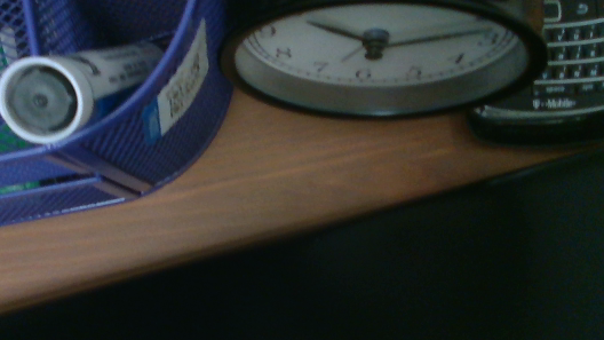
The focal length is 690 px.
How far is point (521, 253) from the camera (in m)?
0.228
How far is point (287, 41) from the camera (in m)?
0.206
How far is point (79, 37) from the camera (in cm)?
20.6
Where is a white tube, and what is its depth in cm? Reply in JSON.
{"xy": [48, 95], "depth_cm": 14.2}
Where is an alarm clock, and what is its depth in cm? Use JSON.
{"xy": [356, 26], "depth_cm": 19.7}
